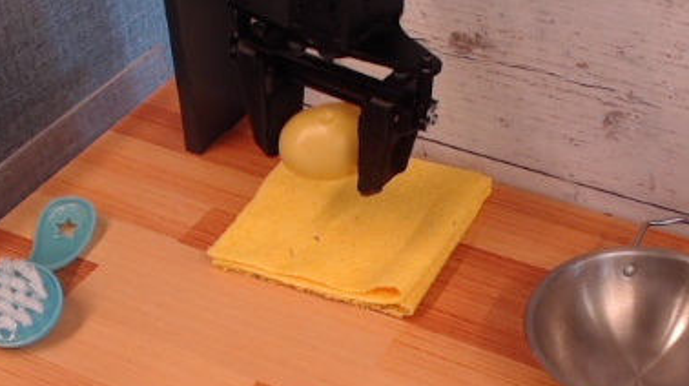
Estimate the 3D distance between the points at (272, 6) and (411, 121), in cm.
7.9
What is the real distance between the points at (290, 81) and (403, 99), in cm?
6.8
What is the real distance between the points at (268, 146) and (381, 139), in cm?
6.8
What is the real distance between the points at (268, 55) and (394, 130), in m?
0.068
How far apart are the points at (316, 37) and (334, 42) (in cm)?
0.9
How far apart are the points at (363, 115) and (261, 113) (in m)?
0.058
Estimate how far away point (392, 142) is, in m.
0.460
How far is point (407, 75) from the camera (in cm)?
45.5
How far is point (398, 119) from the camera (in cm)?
45.5
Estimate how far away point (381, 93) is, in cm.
45.0
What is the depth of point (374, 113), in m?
0.452
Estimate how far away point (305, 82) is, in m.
0.476
